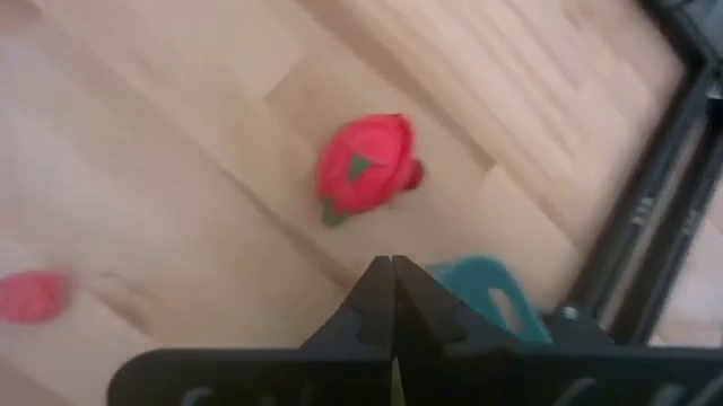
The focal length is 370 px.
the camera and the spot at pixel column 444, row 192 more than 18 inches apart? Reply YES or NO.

NO

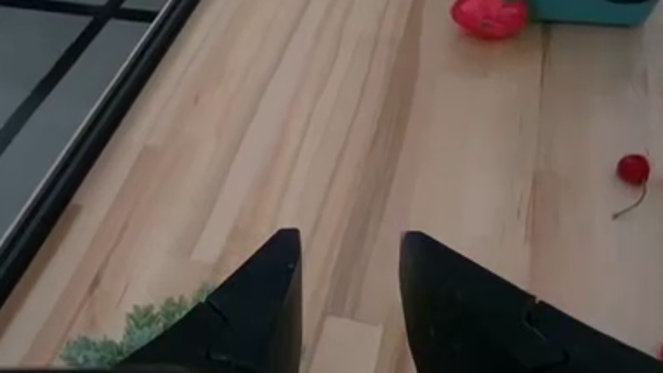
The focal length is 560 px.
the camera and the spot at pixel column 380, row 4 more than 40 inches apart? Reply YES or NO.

NO

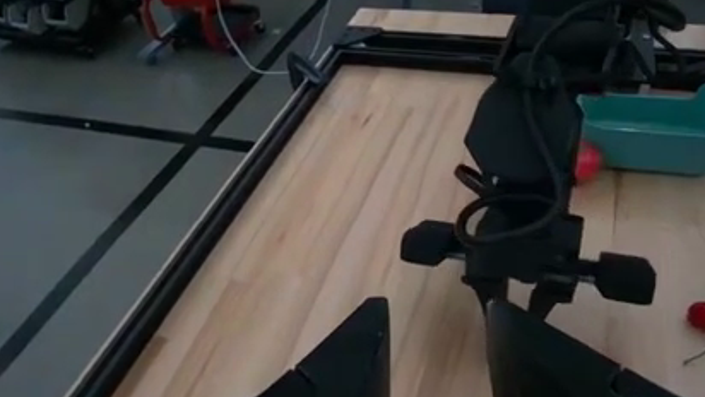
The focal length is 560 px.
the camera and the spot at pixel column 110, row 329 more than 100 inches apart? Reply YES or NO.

NO

